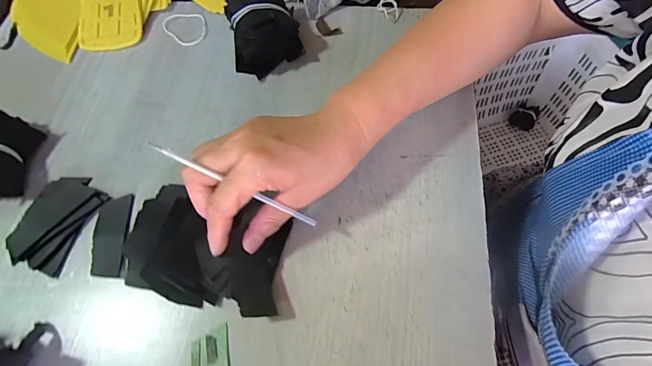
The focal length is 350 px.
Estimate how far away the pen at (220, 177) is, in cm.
25.2
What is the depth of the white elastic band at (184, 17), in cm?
41.3
